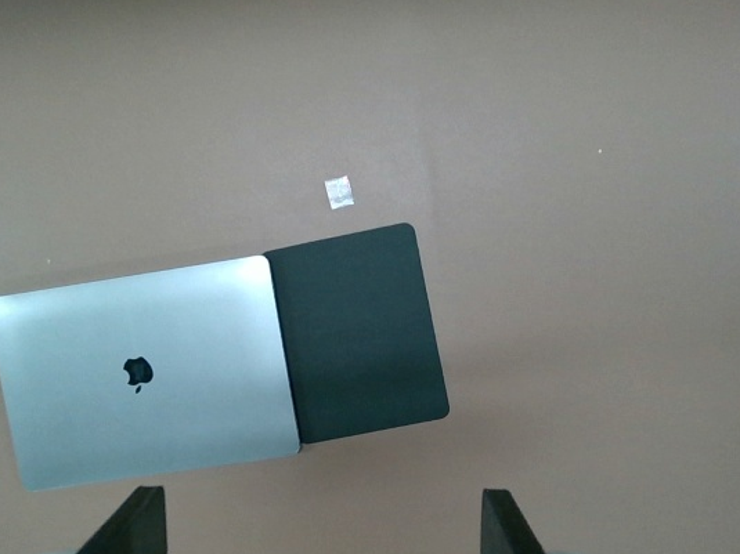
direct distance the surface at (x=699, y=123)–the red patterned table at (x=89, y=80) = Red patterned table not found.
the surface at (x=321, y=394) camera depth = 553 mm.
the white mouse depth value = Not in this picture.
small pale tag (x, y) = (x=340, y=192)
